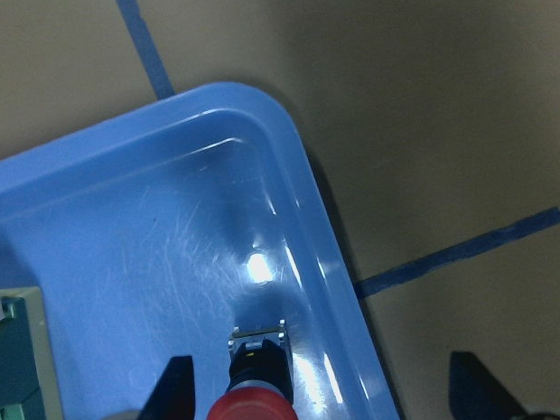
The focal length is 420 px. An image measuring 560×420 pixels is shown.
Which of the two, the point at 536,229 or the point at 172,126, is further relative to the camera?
the point at 536,229

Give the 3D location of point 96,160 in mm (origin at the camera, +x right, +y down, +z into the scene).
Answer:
(-93, -25, 213)

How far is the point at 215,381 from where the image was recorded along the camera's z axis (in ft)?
0.809

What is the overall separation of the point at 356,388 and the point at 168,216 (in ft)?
0.455

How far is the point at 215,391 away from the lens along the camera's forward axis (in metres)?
0.248

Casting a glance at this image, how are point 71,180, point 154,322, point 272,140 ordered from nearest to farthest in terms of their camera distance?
1. point 272,140
2. point 71,180
3. point 154,322

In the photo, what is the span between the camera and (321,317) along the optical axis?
0.769 feet

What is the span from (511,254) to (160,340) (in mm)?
208

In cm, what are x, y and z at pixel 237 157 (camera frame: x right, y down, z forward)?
(-2.3, -2.9, 22.9)

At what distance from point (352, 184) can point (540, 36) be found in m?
0.126

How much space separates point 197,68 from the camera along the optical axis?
0.740 ft

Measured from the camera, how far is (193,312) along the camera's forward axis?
241mm

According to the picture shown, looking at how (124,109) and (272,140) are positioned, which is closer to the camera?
(272,140)

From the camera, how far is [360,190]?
23.2 centimetres

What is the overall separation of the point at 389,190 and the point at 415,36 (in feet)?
0.270

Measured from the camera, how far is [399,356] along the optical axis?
24.5cm

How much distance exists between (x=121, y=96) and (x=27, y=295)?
121mm

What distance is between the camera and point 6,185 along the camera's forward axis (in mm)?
213

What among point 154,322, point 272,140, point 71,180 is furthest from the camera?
point 154,322

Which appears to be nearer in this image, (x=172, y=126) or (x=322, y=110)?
(x=172, y=126)

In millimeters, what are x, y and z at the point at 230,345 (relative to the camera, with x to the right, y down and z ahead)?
(-26, 73, 226)

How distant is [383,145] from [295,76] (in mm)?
61

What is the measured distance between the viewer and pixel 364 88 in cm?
22.5
